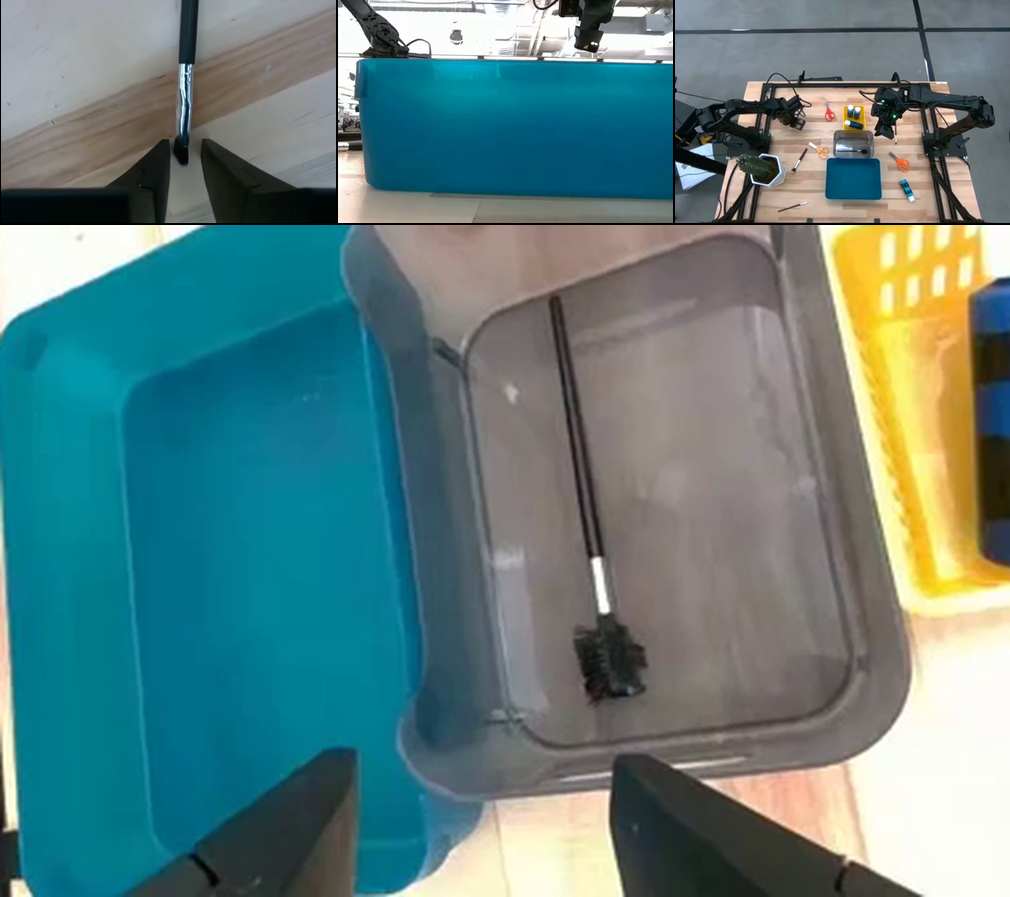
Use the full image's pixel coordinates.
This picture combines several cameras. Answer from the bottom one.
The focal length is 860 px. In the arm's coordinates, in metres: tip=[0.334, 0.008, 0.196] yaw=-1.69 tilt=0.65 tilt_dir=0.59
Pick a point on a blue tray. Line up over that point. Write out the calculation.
Blue tray: pixel (223, 555)
Going straight down, the gripper lands at: (706, 757)
Error right in the picture ≈ -0.210 m
Error up in the picture ≈ 0.091 m
Picture right, in the arm's axes = (cos(yaw), sin(yaw)) = (cos(-1.69), sin(-1.69)) = (-0.119, -0.993)
Picture up, in the arm's axes = (-sin(yaw), cos(yaw)) = (0.993, -0.119)
Move = error right × picture right + error up × picture up = -0.210 × (-0.119, -0.993) + 0.091 × (0.993, -0.119) = (0.115, 0.198) m
New position = tip + move = (0.334, 0.008) + (0.115, 0.198) = (0.449, 0.206) m
Distance to move = √(0.115² + 0.198²) = 0.229 m
Lined up before moving (within 0.02 m)? 0.229 ≥ 0.02, so no
